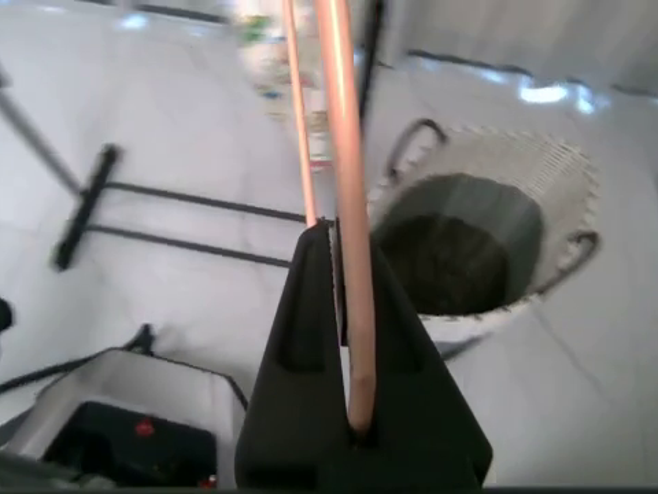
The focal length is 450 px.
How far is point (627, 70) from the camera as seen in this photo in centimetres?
138.8

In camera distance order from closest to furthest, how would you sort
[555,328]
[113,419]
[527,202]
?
[113,419] → [527,202] → [555,328]

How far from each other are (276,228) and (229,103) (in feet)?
1.539

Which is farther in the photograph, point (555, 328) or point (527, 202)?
point (555, 328)

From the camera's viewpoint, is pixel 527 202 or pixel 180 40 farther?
pixel 180 40

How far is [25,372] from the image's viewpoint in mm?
1013

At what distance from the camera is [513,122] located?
1429mm

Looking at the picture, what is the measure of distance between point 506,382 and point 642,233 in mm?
608

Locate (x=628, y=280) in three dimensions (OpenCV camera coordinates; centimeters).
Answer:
(79.6, 9.0, 123.6)

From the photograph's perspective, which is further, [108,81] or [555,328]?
[108,81]

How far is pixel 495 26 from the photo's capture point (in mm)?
1369

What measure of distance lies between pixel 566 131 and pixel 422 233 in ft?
2.186

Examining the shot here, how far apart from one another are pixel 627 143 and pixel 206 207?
50.74 inches

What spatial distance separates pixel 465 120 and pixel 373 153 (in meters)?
0.326

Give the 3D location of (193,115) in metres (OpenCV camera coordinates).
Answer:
(-0.424, -0.409, 1.365)

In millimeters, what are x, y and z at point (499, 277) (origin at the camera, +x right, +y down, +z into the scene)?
(397, 73, 1072)

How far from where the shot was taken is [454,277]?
3.810 ft

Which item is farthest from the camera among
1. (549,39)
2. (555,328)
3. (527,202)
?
(549,39)

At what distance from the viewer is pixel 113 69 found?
4.671 ft

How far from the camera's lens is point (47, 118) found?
132.4cm

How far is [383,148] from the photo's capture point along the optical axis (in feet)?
4.462

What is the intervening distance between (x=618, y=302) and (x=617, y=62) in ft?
2.334

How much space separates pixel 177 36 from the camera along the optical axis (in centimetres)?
149.8
